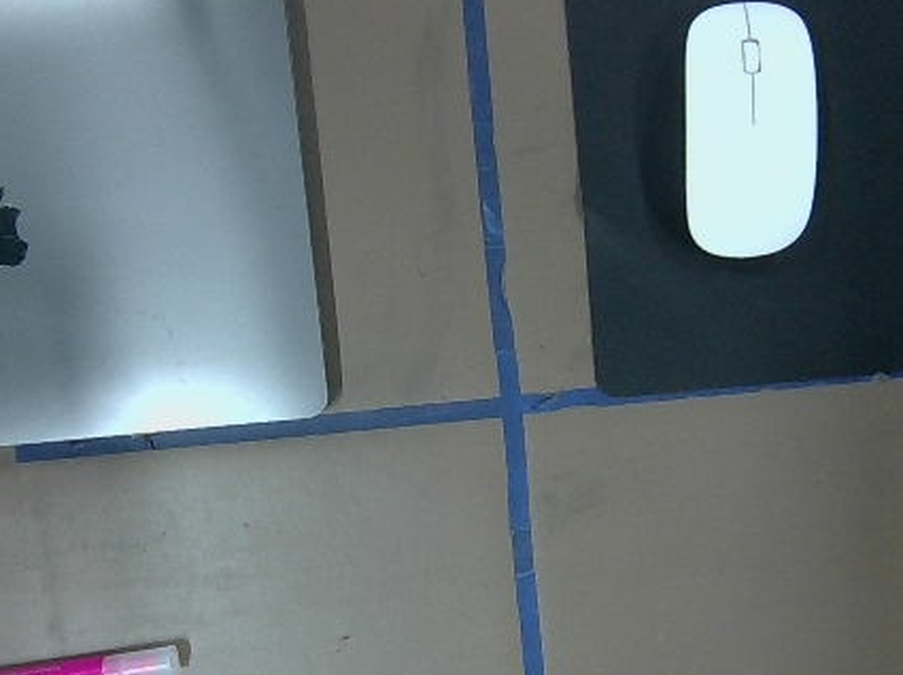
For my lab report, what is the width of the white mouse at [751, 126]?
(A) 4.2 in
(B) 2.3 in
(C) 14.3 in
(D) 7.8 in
B
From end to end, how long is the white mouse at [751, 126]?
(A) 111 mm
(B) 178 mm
A
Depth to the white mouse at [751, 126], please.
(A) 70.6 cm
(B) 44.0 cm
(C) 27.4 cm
B
